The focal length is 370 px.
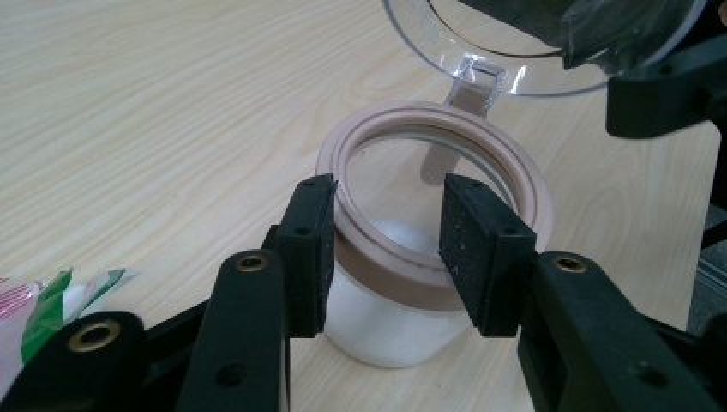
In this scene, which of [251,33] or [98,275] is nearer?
[98,275]

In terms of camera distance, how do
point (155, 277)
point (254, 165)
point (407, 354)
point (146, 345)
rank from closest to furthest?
point (146, 345) → point (407, 354) → point (155, 277) → point (254, 165)

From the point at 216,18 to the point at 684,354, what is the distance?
1.250ft

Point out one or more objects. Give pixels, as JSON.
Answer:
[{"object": "small clear jar", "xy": [403, 290]}]

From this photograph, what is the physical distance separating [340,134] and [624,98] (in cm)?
8.5

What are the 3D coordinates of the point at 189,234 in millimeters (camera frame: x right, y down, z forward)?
(-95, 15, 203)

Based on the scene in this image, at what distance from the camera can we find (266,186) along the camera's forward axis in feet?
0.752

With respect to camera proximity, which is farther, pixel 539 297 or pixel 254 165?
pixel 254 165

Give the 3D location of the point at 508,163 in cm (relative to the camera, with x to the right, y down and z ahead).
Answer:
(5.1, -1.5, 13.0)

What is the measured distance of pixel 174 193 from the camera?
217mm

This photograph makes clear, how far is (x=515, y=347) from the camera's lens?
0.190 metres

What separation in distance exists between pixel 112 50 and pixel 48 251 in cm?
17.8

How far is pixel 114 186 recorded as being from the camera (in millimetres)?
214

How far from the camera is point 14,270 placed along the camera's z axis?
17.9 centimetres

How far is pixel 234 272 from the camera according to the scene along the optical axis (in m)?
0.070

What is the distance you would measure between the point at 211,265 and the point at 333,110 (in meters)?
0.145

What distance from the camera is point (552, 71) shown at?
0.443ft

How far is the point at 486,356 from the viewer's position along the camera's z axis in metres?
0.186
